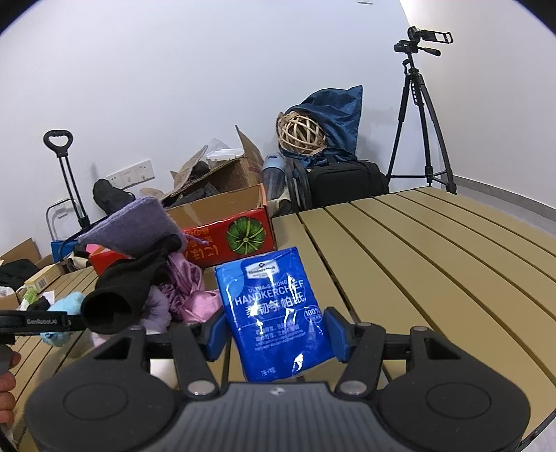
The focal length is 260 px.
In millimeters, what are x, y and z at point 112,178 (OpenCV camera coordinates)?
(-791, -344, 1009)

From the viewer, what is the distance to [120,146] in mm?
966

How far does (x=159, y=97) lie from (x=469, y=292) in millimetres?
1237

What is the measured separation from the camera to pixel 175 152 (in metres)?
1.013

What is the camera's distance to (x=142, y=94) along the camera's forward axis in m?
0.890

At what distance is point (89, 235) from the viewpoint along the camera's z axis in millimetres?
208

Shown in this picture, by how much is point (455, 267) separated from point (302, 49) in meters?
1.113

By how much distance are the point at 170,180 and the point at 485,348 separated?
1.187 m

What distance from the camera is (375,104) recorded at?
0.994 metres

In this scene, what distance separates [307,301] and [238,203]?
482 mm

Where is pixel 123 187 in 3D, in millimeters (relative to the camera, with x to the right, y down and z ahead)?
(-732, -297, 1034)

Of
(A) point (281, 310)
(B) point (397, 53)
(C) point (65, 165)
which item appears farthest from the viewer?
(B) point (397, 53)

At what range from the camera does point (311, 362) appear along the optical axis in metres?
0.118

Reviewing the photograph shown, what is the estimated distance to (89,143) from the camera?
93.2 centimetres

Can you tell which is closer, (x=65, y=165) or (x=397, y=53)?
(x=65, y=165)

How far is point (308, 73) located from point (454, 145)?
1.917m

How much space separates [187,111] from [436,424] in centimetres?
119.3

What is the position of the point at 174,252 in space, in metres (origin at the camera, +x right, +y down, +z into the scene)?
(-0.115, 0.003, 0.269)

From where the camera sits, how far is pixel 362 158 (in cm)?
109.1

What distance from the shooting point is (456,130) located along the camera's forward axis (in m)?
1.824

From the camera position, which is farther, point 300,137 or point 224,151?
point 300,137

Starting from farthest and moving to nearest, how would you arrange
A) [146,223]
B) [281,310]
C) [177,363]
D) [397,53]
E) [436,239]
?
[397,53]
[436,239]
[146,223]
[281,310]
[177,363]

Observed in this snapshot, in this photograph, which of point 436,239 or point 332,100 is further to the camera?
point 332,100
